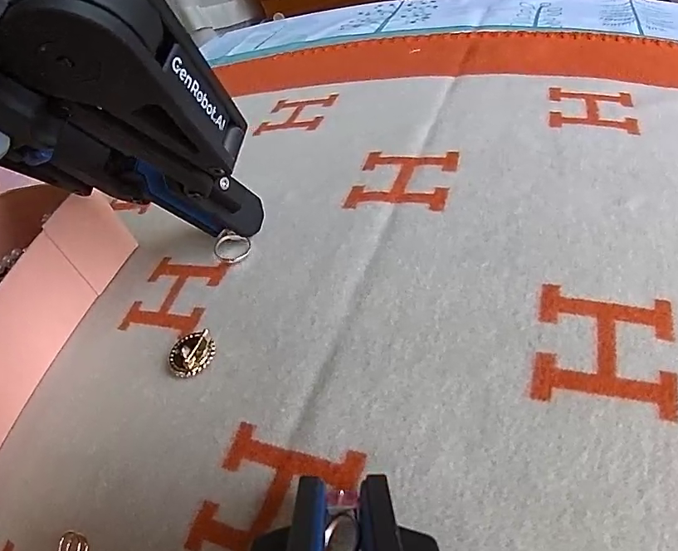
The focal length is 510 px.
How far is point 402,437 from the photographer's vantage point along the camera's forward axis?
0.14m

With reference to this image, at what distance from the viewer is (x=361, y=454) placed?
0.451 feet

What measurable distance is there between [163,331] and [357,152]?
12.8cm

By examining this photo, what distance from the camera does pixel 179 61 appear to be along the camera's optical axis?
0.11 metres

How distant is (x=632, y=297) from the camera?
5.77 inches

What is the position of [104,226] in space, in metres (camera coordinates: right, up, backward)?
(-0.116, 0.028, -0.235)

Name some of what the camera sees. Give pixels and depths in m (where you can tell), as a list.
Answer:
- gold brooch (192, 355): 0.181 m
- pink box (7, 368): 0.191 m
- ring (233, 245)

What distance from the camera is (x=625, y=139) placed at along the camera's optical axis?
20.4cm

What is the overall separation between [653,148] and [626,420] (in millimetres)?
140

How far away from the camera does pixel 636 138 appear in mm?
203

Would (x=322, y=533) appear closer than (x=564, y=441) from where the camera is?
Yes

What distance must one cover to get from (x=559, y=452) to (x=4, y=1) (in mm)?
171

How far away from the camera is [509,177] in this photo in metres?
0.20

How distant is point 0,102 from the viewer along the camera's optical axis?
0.325ft

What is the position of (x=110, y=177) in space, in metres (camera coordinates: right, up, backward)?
(-0.091, 0.042, -0.188)

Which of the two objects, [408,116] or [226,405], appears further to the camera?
[408,116]

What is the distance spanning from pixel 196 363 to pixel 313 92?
8.42 inches

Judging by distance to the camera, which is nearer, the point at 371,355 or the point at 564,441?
the point at 564,441
